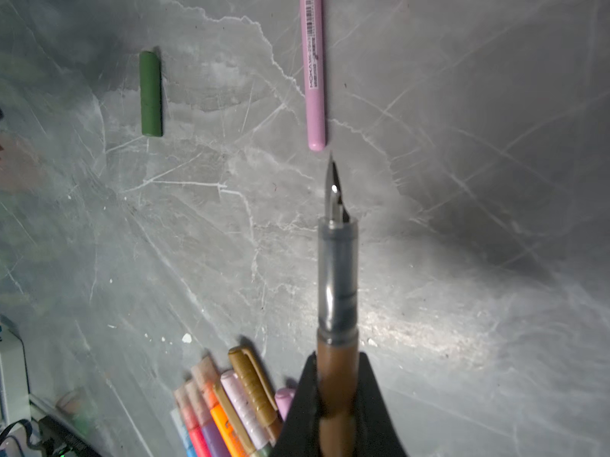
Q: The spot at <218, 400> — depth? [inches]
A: Looks like 8.8 in.
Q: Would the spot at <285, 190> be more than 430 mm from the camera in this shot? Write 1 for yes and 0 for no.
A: 0
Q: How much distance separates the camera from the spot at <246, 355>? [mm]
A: 206 mm from the camera.
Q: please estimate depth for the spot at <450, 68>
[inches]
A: Estimated at 4.5 in.
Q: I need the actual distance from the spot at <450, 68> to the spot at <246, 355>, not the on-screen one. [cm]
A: Somewhere around 21.9 cm.
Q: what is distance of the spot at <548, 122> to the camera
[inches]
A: It's 3.9 in away.
